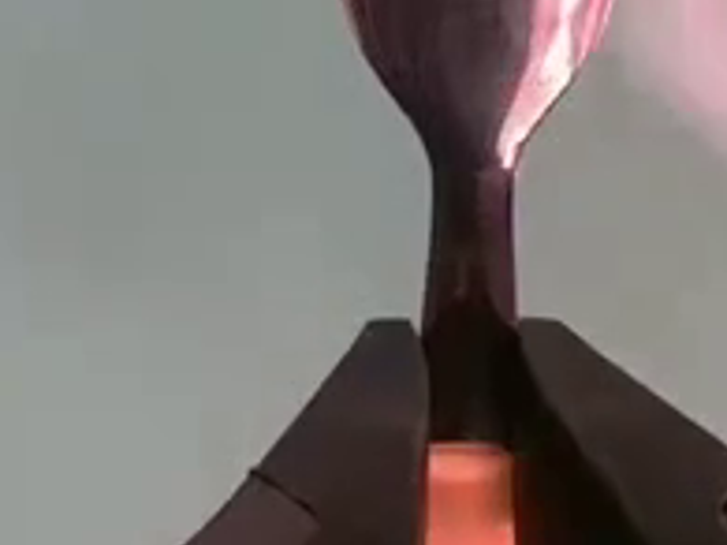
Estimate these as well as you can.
1. Checking: how far is the spot at pixel (132,293) from my camera right now (centimetres)? Tell me briefly.
Roughly 24.2 cm.
2. So is the spot at pixel (95,203) further from the camera than 60 cm, would you say? (yes/no)
No
3. Measure how far the spot at pixel (311,304) and the spot at pixel (95,203) are from each other. Report lengths in centimetres. Tell me briefly.
Just about 4.7 cm.
4. Give the depth of the spot at pixel (124,427) relative to the camera. Report lengths in centimetres. Tell me briefly.
24.6 cm from the camera.
5. Check whether the distance from the camera to the spot at pixel (311,304) is below 47 cm. (yes/no)
Yes
6. Estimate how far from the lens the spot at pixel (229,225) is. Report lengths in centimetres. Tell me briefly.
Somewhere near 24.2 cm.
